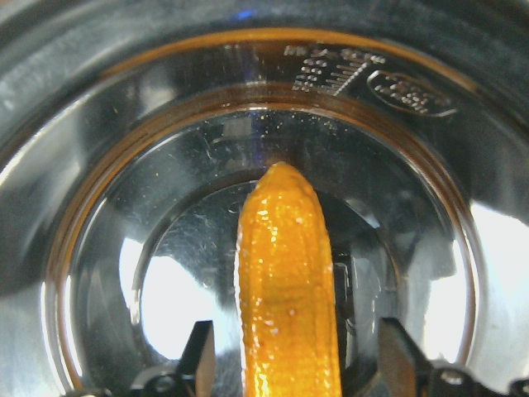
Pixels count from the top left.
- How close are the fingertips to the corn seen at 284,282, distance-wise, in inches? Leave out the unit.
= 1.2
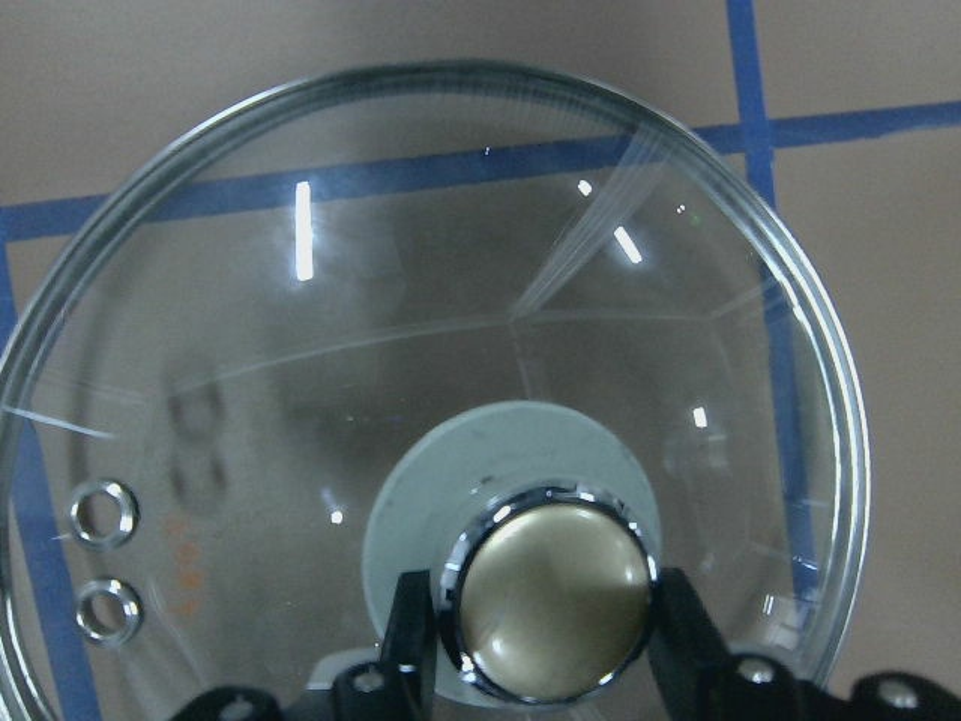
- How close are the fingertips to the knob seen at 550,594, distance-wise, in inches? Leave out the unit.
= 1.2
